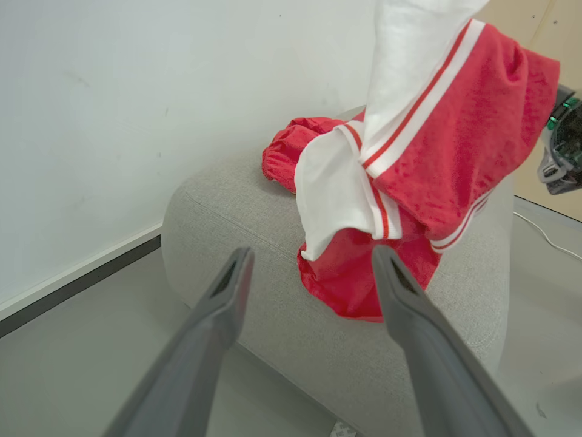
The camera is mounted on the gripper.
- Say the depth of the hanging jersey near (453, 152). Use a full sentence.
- Seen from the camera, the hanging jersey near (453, 152) lies at a depth of 16.4 centimetres.
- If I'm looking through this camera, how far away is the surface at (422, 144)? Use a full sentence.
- The photo places the surface at (422, 144) at a depth of 16.5 centimetres.
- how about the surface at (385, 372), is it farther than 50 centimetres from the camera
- No
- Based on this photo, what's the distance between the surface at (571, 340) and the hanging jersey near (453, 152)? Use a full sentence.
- The distance separating the surface at (571, 340) and the hanging jersey near (453, 152) is roughly 95.0 centimetres.
